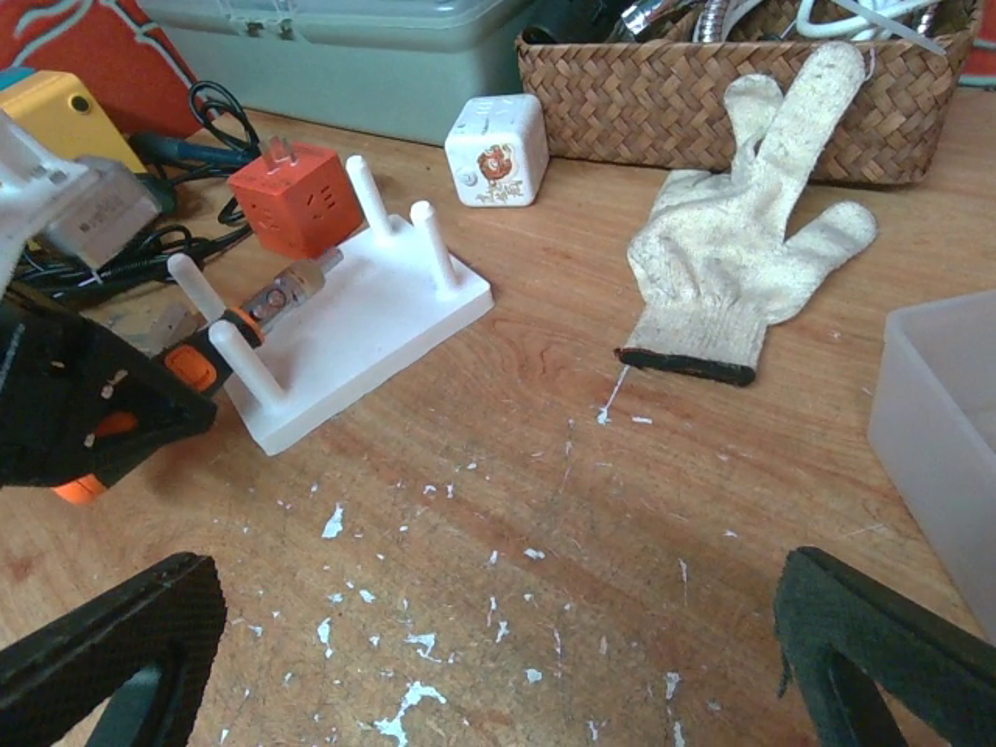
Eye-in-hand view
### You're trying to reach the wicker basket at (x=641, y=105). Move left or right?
Right

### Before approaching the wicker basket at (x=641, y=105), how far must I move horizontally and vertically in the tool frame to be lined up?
Right 8.9 cm, up 5.0 cm

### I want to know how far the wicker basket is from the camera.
39.0 cm

